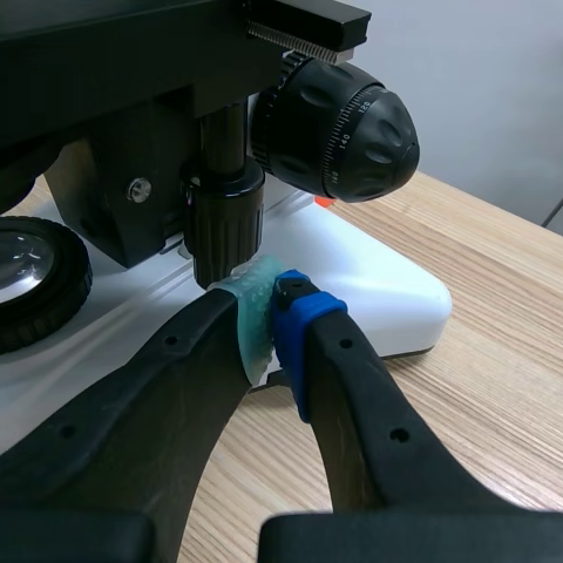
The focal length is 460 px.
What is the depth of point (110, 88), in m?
0.091
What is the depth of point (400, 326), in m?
0.238
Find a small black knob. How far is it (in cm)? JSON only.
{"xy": [333, 134], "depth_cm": 16.6}
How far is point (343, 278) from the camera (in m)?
0.231
